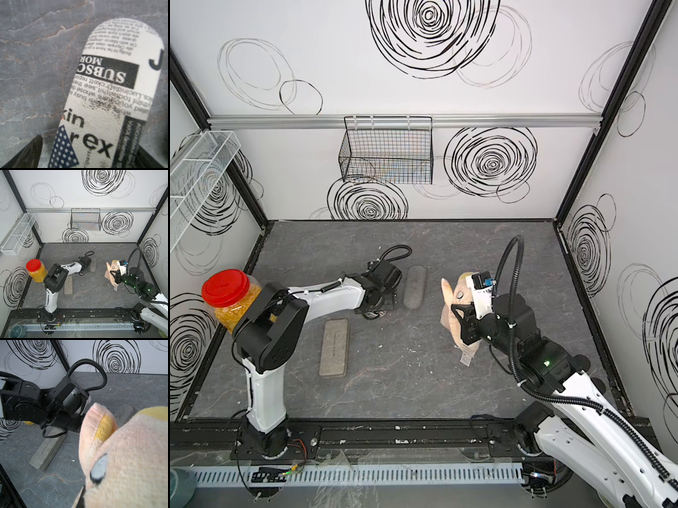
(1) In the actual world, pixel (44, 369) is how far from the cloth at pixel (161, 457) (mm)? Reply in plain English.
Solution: Estimated: 872 millimeters.
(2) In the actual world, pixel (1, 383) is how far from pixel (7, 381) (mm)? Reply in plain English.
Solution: Estimated: 14 millimeters.
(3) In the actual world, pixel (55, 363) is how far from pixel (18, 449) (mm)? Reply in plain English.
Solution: Estimated: 614 millimeters.
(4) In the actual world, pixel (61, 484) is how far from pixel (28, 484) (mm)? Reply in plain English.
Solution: Estimated: 147 millimeters.
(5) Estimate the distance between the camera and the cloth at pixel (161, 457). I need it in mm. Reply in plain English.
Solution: That's 44 millimeters.
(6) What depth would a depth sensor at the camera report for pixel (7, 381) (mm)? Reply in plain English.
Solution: I'd say 220 millimeters.
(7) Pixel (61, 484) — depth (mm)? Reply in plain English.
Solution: Estimated at 360 millimeters.
